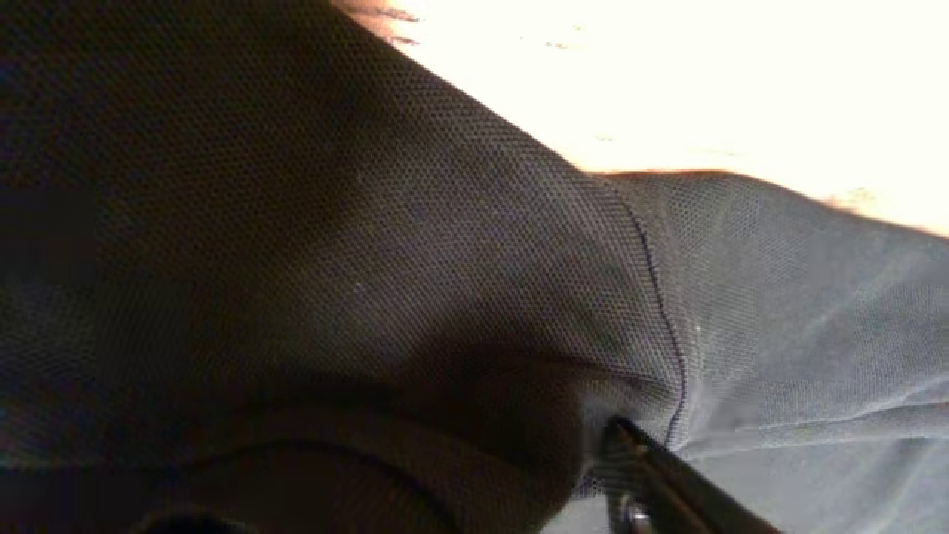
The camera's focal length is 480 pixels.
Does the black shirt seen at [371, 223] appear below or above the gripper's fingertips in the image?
Above
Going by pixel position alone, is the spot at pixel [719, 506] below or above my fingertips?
Below
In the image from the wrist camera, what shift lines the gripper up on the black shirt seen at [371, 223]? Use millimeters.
Left by 15 mm and up by 45 mm
